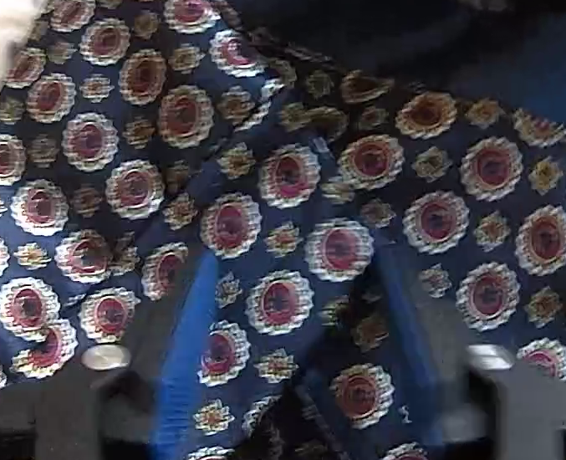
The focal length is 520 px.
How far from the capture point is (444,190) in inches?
5.12

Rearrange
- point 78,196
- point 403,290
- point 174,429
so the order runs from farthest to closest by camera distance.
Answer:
point 78,196 → point 403,290 → point 174,429

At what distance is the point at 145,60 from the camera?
0.152 metres

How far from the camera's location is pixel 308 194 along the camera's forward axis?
0.132 meters

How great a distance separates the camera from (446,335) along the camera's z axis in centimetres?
8.3

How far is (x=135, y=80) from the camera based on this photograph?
15.2cm

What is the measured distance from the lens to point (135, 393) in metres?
0.076

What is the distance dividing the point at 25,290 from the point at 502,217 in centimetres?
13.1

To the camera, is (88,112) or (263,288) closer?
(263,288)

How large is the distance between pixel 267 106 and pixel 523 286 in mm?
83

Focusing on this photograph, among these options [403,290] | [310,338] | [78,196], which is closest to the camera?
[403,290]

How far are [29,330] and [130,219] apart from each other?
4.4cm

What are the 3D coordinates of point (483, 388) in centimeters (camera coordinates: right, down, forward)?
(3.0, 2.5, 7.2)

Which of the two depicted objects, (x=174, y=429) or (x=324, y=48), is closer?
(x=174, y=429)

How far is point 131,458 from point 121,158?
0.327 ft

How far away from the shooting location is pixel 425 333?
8.4 cm

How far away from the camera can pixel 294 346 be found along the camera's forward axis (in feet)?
0.400

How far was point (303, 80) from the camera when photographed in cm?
15.3

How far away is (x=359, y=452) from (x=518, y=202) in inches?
2.87

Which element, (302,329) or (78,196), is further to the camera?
(78,196)

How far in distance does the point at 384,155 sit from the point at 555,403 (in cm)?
8.8

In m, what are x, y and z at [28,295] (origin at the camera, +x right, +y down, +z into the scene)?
(-0.073, 0.021, 0.136)

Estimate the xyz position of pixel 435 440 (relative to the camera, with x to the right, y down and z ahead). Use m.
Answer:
(0.021, 0.031, 0.067)
